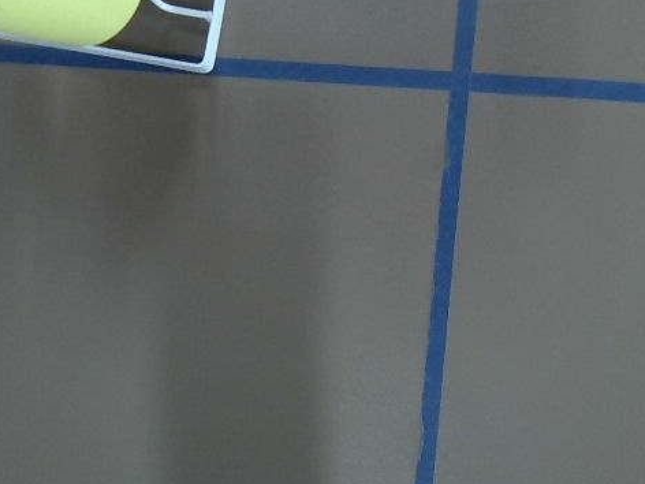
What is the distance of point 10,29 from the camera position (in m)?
0.228

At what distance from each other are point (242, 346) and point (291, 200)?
8.4 cm

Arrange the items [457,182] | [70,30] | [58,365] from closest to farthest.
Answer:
[70,30], [457,182], [58,365]

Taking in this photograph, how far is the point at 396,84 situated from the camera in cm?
32.9

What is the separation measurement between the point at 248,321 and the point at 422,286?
0.096 meters

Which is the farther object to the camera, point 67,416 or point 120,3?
point 67,416

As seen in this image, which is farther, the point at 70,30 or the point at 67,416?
the point at 67,416

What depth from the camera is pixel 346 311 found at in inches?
13.30

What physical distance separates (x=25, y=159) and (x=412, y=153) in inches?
8.27

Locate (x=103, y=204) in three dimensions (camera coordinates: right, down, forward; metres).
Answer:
(-0.119, -0.020, 0.348)

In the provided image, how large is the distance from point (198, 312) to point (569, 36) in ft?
0.793

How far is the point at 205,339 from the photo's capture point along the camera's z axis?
34.6 cm

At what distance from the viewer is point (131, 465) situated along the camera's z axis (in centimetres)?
35.4

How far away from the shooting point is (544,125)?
323mm

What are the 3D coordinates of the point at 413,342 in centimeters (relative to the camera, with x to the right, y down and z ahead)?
(4.9, 5.4, 33.5)

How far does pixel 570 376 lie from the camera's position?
0.328 m

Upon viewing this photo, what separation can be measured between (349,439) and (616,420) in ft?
0.465

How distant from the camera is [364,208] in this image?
334 mm

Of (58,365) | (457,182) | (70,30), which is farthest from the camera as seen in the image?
(58,365)

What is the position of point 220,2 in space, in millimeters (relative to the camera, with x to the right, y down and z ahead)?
(-53, -125, 332)

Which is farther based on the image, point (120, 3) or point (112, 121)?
point (112, 121)

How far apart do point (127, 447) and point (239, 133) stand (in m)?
0.184

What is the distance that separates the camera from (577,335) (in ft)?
1.071
